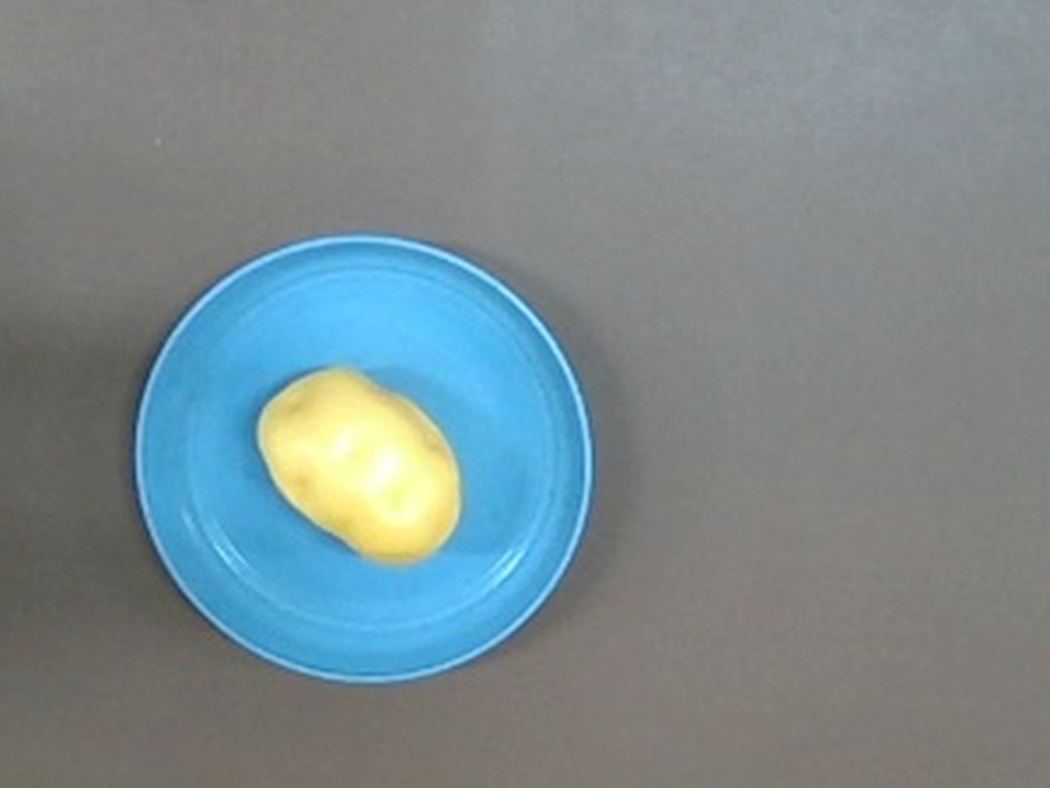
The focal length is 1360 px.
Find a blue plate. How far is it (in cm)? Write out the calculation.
Position in the image: (425, 320)
Endpoints: (138, 458), (589, 458)
Size in pixels = 589 - 138 = 451 px
Real size ~ 19.5 cm
Distance = focal length * real size / size in pixels = 1360 * 19.5 / 451 = 58.8 cm
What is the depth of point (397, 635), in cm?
60.5
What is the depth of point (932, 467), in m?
0.599
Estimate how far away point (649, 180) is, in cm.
57.9
